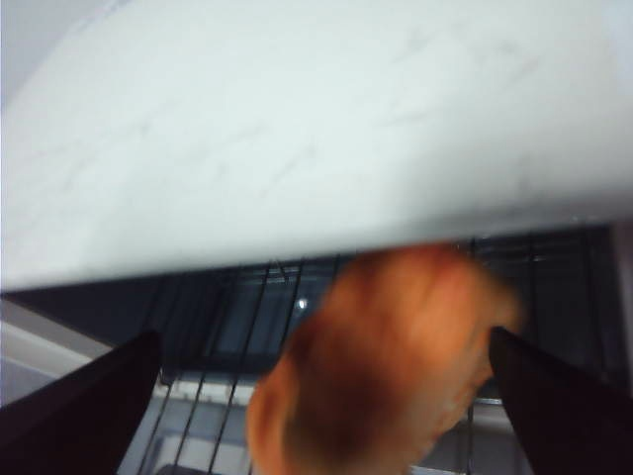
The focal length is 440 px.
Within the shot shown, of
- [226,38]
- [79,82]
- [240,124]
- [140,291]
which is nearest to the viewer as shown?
[240,124]

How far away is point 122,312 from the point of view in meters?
0.28

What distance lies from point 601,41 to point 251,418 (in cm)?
11.1

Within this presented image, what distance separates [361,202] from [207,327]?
28.2cm

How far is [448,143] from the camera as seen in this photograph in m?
0.07

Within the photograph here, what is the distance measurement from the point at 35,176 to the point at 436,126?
0.499 feet

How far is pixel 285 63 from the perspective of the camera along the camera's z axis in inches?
4.28

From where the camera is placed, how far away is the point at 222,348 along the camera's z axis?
0.32 metres

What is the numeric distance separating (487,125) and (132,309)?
278 mm

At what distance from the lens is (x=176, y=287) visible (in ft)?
1.05

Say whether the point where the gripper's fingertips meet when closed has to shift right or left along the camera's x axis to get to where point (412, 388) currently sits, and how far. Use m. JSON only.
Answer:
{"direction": "right", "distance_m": 0.022}

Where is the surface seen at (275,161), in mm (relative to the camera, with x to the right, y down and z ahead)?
(-10, -15, 88)

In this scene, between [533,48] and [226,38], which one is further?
[226,38]

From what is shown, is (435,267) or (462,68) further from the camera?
(435,267)

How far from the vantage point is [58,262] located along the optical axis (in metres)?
0.12

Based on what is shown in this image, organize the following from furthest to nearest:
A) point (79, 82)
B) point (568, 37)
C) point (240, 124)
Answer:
1. point (79, 82)
2. point (240, 124)
3. point (568, 37)

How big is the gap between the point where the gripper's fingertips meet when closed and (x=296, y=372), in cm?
1.2

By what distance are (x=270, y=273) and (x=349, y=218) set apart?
260mm

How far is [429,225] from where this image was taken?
0.07m

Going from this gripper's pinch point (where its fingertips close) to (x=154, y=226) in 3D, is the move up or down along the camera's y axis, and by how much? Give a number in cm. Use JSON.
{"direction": "up", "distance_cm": 3.2}

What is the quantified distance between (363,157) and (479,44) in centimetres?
2.7

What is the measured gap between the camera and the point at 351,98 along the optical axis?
3.40 inches

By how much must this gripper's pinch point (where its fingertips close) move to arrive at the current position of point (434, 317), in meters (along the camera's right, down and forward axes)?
(0.028, -0.008, -0.005)

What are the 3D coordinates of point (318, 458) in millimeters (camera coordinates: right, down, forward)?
(-1, 54, 109)

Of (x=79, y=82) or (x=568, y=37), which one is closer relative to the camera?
(x=568, y=37)

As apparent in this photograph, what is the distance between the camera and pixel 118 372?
10.1 cm

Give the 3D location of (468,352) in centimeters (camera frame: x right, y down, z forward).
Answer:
(3.8, 3.1, 11.9)
